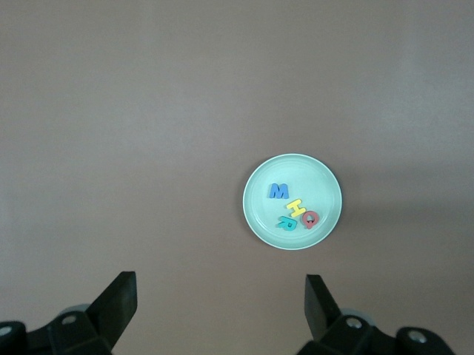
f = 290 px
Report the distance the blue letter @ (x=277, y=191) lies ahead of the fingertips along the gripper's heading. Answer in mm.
438
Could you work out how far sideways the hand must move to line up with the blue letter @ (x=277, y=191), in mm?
right: 89
